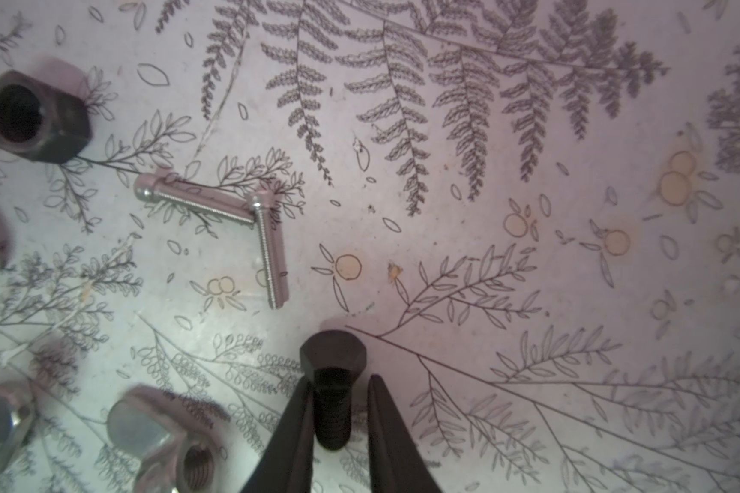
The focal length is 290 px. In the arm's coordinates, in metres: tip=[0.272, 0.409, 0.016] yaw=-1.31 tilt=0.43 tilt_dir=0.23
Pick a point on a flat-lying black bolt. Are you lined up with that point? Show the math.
Flat-lying black bolt: at (332, 366)
Where the gripper would land: (343, 396)
Gap right in the image ≈ -0.004 m
Gap up in the image ≈ 0.013 m
Image right, in the arm's axes = (cos(yaw), sin(yaw)) = (cos(-1.31), sin(-1.31)) = (0.258, -0.966)
Image up, in the arm's axes = (-sin(yaw), cos(yaw)) = (0.966, 0.258)
Move = gap right * image right + gap up * image up = -0.004 * (0.258, -0.966) + 0.013 * (0.966, 0.258) = (0.012, 0.007) m
Goal = tip + move = (0.272, 0.409) + (0.012, 0.007) = (0.284, 0.416) m
Distance to move = sqrt(0.012^2 + 0.007^2) = 0.014 m
Lined up (within 0.02 m)? 0.014 < 0.02, so yes
